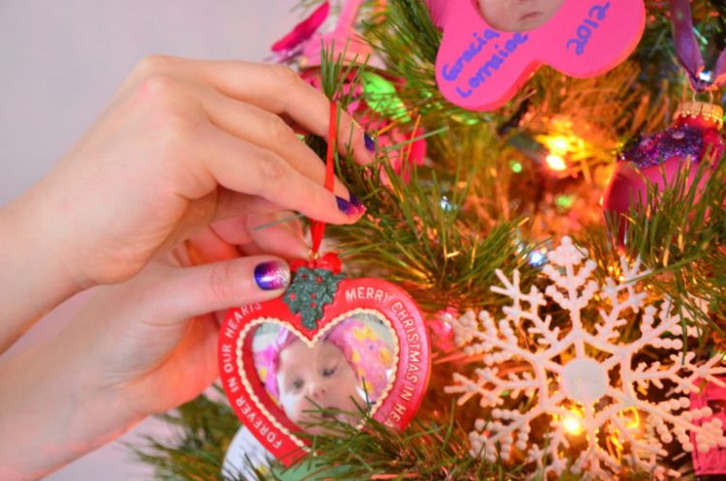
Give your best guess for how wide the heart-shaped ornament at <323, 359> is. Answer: 74 mm or so.
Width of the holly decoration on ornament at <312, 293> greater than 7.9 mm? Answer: Yep
